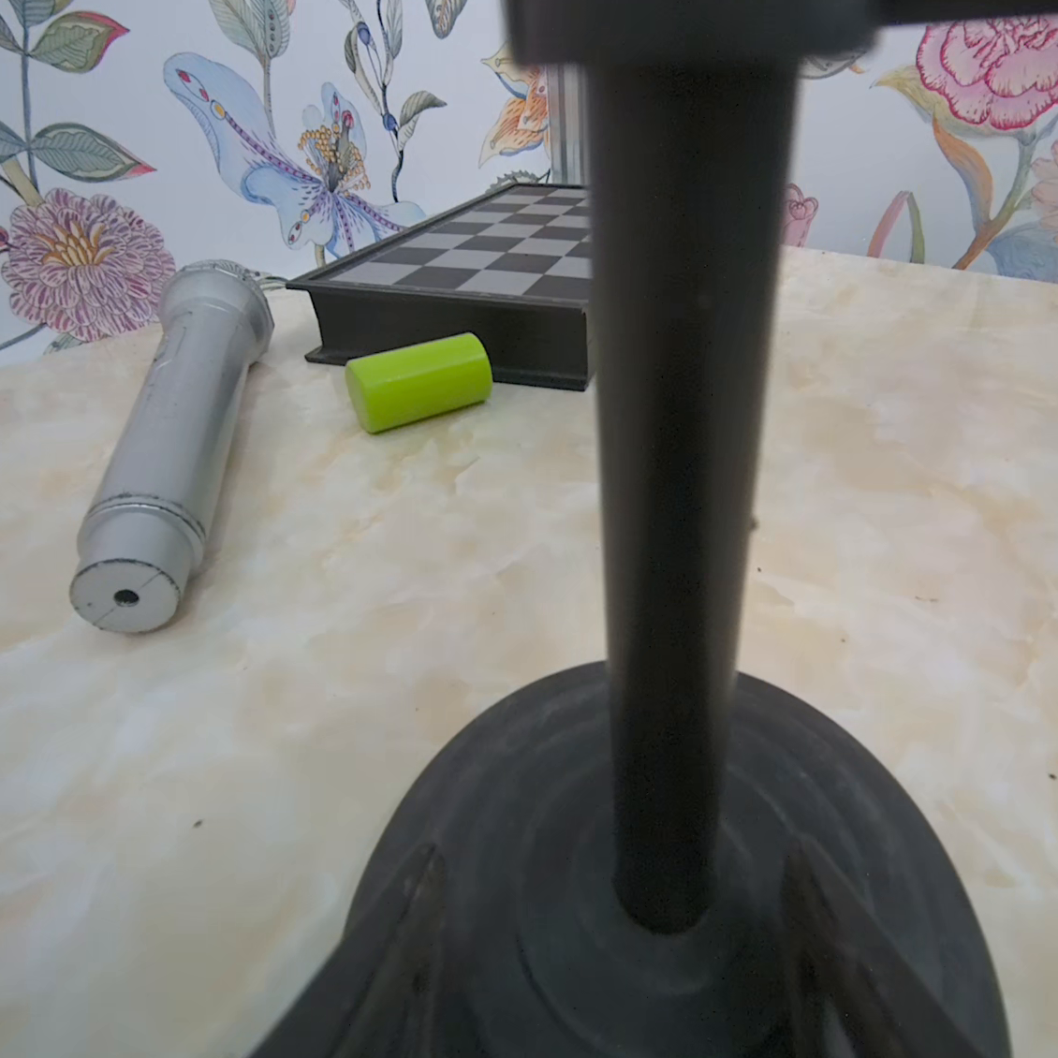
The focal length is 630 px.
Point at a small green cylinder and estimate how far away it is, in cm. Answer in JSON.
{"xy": [420, 382], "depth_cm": 27.1}
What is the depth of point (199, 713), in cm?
16.0
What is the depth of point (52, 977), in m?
0.115
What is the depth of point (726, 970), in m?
0.085
